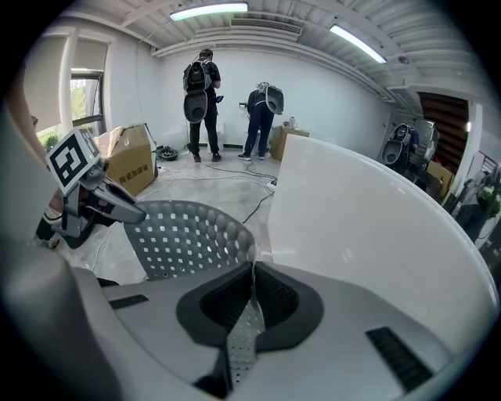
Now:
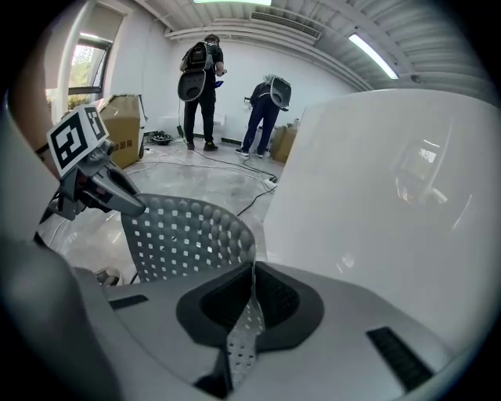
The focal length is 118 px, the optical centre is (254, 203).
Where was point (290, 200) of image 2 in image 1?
[281, 207]
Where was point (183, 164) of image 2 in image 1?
[195, 178]
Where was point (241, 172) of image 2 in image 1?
[246, 179]
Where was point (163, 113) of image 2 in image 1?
[165, 129]
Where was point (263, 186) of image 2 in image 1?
[266, 189]
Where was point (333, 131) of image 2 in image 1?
[300, 165]
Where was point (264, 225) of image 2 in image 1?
[268, 225]
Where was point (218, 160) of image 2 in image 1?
[225, 170]
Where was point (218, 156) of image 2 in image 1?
[224, 165]
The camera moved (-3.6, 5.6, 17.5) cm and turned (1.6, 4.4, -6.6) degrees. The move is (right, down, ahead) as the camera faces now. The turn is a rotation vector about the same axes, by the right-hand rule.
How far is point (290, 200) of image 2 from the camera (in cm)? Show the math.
Match in image 1: (281, 207)
Lens distortion: small
Corrected for the turn = (281, 207) rotated by (-1.6, -4.4, 6.6) degrees = (271, 213)
Parallax in x = 271 − 290 = -19 px
Pixels from centre = 271 − 254 = 17 px
Depth = (focal length × move right − pixels from centre × move ahead) / parallax = (118 × (-3.6) − 17 × 17.5) / (-19) = (-424.8 − 297.5) / (-19) = -722.3 / (-19) = 38.0 cm
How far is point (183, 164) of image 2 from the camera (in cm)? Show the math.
Match in image 1: (195, 178)
Lens distortion: too large to triangulate
Depth by eye ≈ 101.7 cm
